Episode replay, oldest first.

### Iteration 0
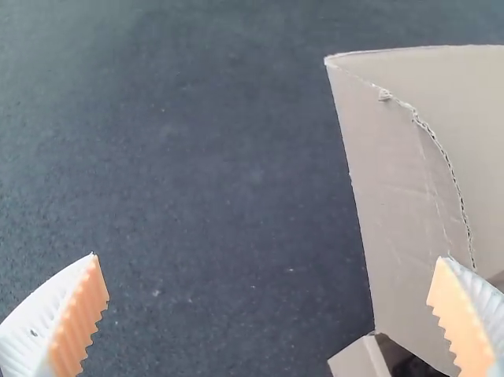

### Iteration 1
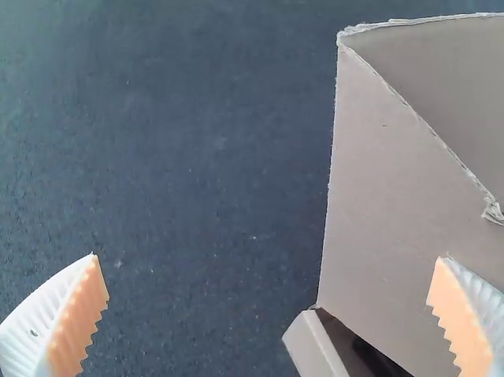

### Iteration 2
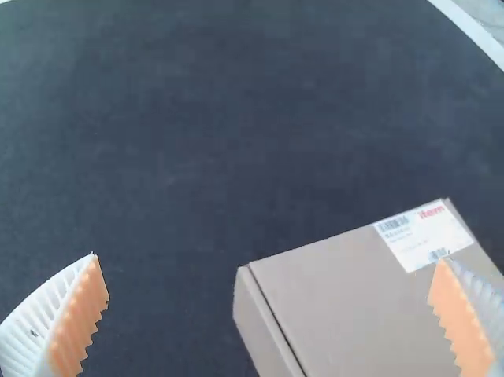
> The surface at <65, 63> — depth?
491 millimetres
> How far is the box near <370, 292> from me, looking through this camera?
256 millimetres
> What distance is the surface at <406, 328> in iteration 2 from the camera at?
242 millimetres
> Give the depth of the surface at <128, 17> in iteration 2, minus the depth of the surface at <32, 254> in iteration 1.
309 millimetres
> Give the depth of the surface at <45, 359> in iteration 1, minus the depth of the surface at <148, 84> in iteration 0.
-295 millimetres
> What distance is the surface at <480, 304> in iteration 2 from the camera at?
99 millimetres
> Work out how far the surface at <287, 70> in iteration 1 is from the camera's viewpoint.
368 millimetres
